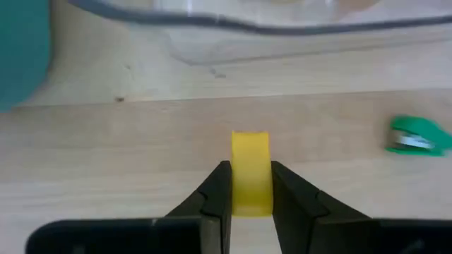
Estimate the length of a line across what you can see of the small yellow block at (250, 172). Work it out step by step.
Physical size ~ 3.6 cm
Edges: (250, 133), (252, 216)
Size in pixels = sqrt((252 - 250)**2 + (216 - 133)**2) = 83 px
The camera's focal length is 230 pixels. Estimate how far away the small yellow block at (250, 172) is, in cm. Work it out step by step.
Distance from the camera = focal length * physical size / size in pixels = 230 * 3.6 / 83 = 10.0 cm
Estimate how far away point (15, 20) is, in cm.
12.6
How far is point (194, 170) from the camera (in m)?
0.149
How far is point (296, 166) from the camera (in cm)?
15.4
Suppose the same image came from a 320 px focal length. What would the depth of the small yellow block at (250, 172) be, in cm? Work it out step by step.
Distance from the camera = focal length * physical size / size in pixels = 320 * 3.6 / 83 = 13.9 cm
